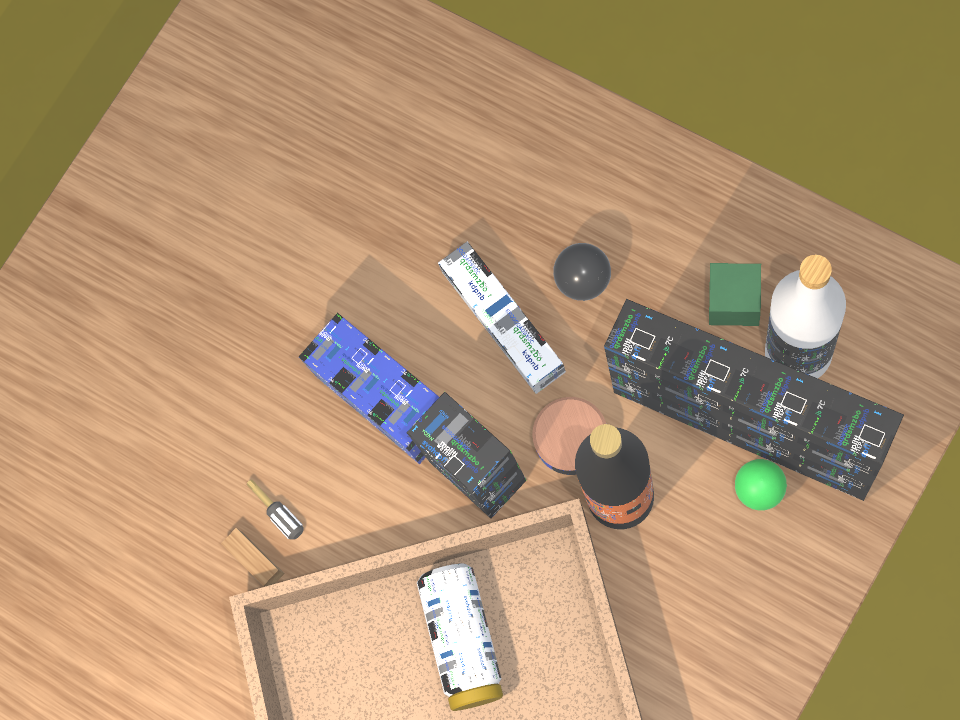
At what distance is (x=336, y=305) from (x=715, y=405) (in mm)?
497

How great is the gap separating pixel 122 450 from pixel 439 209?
47.4 cm

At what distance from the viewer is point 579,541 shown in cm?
179.7

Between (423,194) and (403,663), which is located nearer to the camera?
(403,663)

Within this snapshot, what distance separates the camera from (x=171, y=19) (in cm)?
211.2

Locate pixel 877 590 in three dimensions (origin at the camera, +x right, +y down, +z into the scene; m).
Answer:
(0.631, 0.366, 2.638)

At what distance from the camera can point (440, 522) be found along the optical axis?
1.90 metres

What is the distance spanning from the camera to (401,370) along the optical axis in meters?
1.85

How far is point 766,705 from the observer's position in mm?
1800

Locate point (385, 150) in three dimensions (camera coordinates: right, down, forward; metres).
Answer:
(-0.115, -0.255, 2.027)

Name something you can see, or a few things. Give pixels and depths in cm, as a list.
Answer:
- box (502, 317): 191.1 cm

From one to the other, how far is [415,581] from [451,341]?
0.28 metres

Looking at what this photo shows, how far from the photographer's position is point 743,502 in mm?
1827

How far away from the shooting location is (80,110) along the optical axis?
3043mm

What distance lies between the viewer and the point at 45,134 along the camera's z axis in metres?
3.04

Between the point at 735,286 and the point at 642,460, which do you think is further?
the point at 735,286

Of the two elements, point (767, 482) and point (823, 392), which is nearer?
point (823, 392)

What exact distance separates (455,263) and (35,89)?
143.3 centimetres
